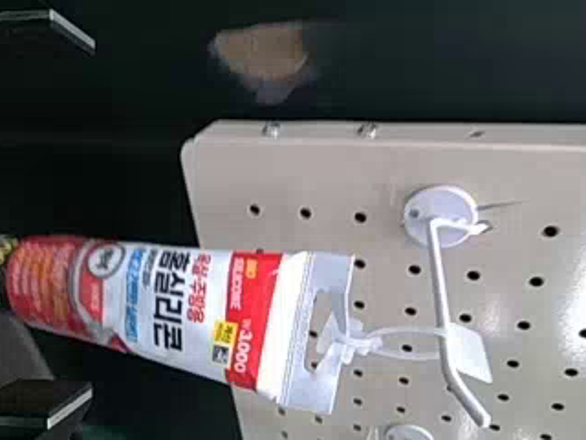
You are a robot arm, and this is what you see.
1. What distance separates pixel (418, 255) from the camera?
20.6 cm
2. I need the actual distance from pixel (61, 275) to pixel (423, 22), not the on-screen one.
20.0 cm
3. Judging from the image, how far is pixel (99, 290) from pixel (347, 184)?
12.0 cm
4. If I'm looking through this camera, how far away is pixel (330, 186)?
20.0 cm
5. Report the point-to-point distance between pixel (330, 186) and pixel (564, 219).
10.8 cm
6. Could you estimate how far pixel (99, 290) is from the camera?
15.3 cm
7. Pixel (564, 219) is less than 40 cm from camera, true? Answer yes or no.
yes
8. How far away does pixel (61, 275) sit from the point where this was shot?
15.8 cm
